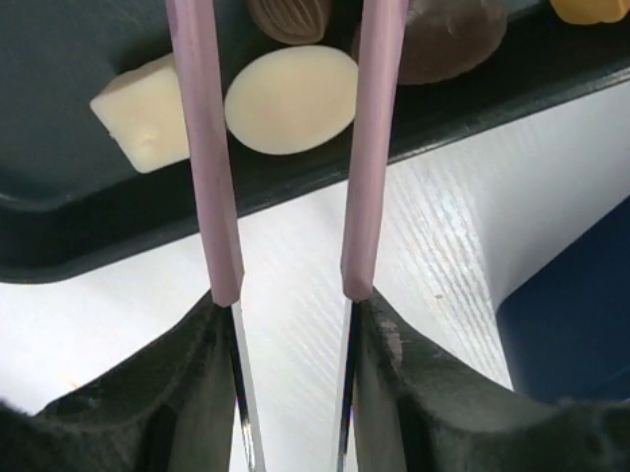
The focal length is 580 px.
depth of point <113, 15> = 154 millimetres
depth of point <540, 133> = 180 millimetres
depth of point <621, 35> = 139 millimetres
